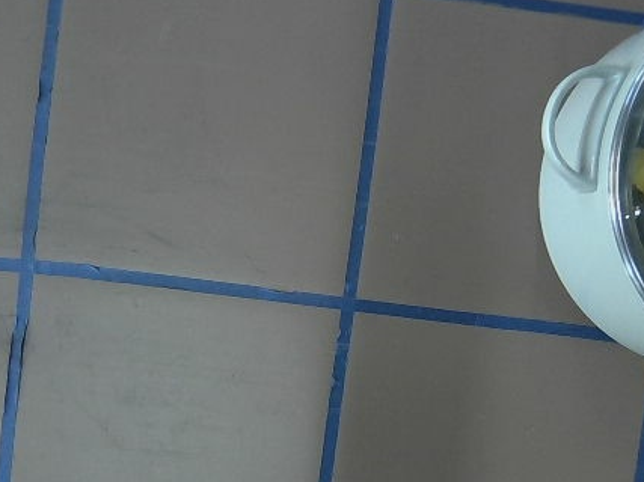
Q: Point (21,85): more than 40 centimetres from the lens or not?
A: Yes.
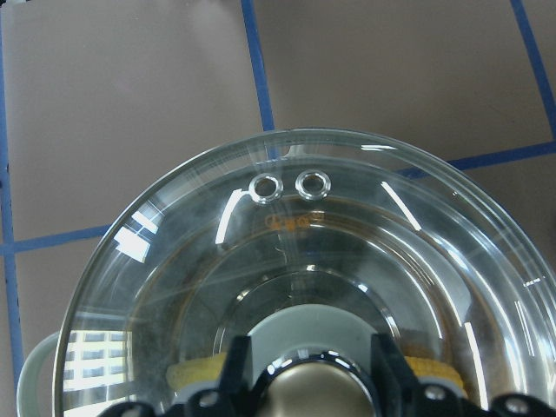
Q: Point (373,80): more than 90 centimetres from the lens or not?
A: No.
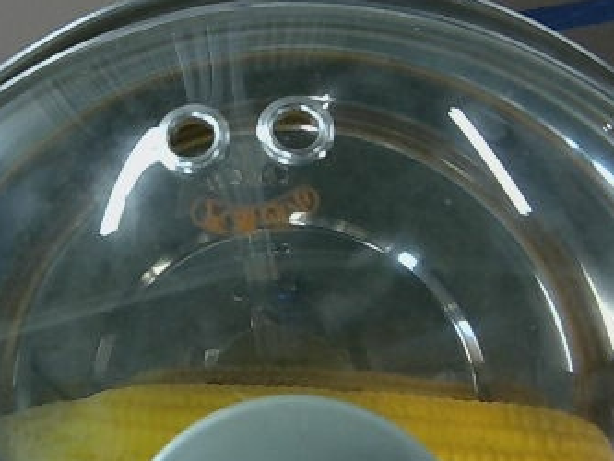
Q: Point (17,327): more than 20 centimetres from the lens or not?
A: Yes.
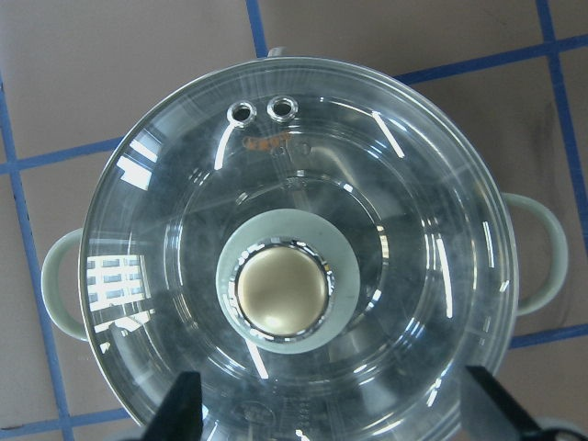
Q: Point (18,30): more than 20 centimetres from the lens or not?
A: Yes.
